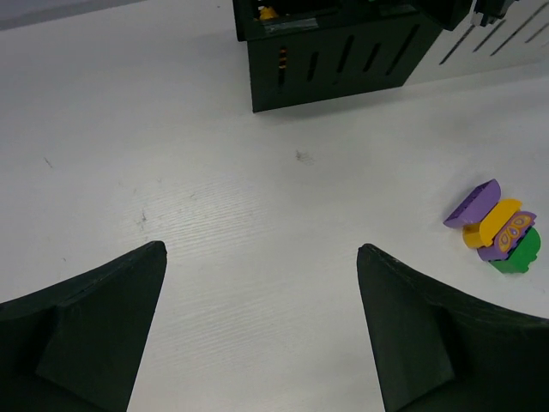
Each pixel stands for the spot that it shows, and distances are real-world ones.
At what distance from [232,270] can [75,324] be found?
0.939ft

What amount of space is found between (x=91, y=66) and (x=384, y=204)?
1.292 feet

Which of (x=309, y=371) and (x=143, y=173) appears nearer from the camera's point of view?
(x=309, y=371)

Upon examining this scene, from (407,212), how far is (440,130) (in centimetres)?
11.2

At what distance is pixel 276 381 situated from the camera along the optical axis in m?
0.344

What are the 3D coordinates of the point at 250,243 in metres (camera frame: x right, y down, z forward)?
(-0.022, 0.035, 0.372)

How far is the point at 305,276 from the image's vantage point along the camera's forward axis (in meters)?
0.365

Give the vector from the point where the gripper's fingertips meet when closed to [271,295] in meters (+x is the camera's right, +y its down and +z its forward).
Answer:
(0.006, 0.074, 0.212)

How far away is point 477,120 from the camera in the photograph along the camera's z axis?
40.3cm

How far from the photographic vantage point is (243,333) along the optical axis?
0.353m

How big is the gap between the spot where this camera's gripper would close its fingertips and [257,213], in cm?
23.0

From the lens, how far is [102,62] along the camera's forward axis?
0.413m

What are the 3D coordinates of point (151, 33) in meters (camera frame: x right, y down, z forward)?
(-0.152, -0.227, 0.422)

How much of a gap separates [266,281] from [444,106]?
0.301 meters

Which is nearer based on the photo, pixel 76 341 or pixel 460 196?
pixel 76 341

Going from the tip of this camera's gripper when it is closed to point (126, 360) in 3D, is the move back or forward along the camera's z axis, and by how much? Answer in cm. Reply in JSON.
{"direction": "back", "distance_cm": 3.9}

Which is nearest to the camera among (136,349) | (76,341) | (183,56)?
(76,341)

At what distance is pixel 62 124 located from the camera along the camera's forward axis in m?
0.397

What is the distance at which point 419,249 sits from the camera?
0.372 meters

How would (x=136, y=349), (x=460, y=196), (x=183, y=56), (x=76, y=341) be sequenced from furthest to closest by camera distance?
(x=183, y=56) > (x=460, y=196) > (x=136, y=349) > (x=76, y=341)

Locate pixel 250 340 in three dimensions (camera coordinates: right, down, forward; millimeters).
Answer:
(-22, 136, 352)

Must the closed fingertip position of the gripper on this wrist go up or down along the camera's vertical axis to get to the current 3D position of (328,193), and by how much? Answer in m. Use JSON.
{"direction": "up", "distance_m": 0.037}

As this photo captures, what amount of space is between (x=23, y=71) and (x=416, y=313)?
0.512 meters

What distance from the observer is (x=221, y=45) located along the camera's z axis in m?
0.420

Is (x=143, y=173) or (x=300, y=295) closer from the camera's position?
(x=300, y=295)

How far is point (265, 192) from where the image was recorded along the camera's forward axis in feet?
1.256

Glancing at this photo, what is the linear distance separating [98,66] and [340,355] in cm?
44.3
